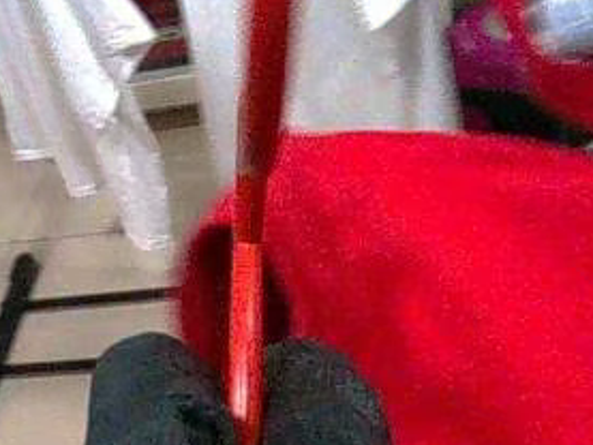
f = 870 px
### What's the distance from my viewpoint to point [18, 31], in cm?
Approximately 86.9 centimetres

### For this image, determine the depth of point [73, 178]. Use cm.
Approximately 101.9 centimetres

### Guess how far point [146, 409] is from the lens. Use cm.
Approximately 7.1 centimetres

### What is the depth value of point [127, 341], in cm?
Approximately 8.5 centimetres

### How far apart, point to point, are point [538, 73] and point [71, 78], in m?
Approximately 0.540 metres

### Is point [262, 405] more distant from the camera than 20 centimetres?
Nope

